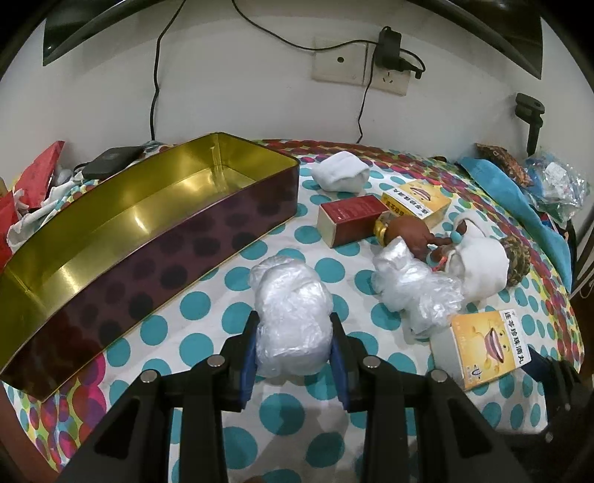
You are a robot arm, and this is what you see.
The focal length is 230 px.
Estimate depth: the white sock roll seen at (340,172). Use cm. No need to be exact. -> Roughly 23 cm.
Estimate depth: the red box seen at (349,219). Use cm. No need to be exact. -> Roughly 18 cm.
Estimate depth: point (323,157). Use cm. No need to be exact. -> Roughly 33 cm.
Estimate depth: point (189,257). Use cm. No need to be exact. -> Roughly 15 cm.
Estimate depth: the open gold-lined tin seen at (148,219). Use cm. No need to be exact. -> Roughly 21 cm.
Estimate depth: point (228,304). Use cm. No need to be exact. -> Roughly 16 cm.
